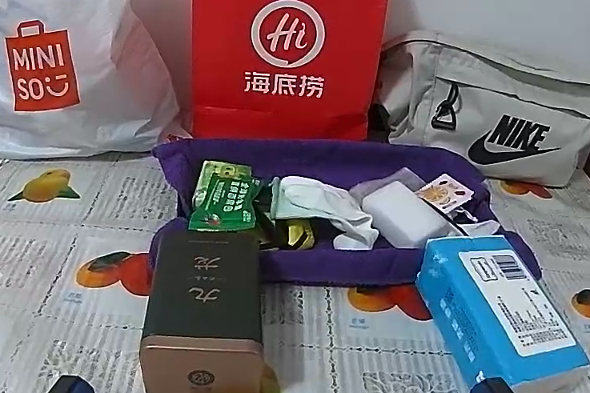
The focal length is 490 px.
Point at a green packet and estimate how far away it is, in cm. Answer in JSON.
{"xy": [225, 209], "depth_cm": 43.5}
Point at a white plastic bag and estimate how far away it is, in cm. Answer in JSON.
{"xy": [70, 72], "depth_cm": 47.0}
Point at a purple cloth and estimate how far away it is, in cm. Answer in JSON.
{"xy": [336, 162], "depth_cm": 59.5}
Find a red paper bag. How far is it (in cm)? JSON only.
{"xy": [287, 10], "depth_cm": 52.0}
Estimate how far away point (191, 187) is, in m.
0.503
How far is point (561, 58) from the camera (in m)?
0.681
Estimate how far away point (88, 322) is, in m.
0.380
